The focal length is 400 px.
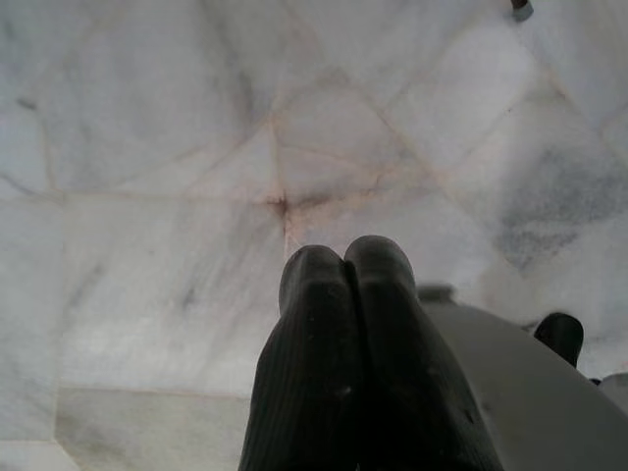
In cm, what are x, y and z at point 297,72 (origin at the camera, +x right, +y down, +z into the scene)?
(-3.1, -27.4, 65.8)

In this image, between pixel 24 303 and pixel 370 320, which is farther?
pixel 24 303

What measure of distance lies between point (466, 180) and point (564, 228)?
0.177m

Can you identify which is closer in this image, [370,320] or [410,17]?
[370,320]

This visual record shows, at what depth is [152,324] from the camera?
665mm

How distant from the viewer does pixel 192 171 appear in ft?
2.172

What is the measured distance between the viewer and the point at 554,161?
2.115 feet

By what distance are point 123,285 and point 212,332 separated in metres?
0.171

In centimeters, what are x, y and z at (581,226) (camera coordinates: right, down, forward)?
(43.1, -1.8, 64.1)

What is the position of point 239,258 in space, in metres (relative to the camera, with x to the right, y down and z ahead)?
(-0.126, 0.036, 0.658)

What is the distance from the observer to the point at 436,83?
0.652 m

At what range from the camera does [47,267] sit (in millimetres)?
671

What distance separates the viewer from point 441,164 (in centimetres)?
64.8

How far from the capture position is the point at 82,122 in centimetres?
67.2

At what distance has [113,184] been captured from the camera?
66.9 cm

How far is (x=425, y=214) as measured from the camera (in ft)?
2.121

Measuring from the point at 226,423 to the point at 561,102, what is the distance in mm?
768

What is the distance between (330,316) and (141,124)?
701 mm

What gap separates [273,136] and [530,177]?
0.426 m

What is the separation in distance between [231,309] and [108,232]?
24.6 cm

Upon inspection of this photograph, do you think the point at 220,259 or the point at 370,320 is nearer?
the point at 370,320
